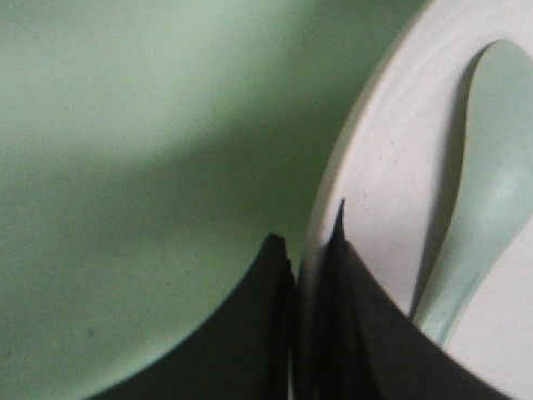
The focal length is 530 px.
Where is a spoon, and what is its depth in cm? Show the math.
Pixel: (512, 120)
Edges: (469, 299), (528, 57)
Apparent span = √((528 − 469)² + (299 − 57)²) = 249 px
Physical span ≈ 8.3 cm
Distance from the camera = focal length × physical span ÷ apparent span = 530 × 8.3 ÷ 249 = 17.7 cm
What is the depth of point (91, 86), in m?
0.149
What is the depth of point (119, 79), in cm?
15.3
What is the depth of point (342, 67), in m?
0.195
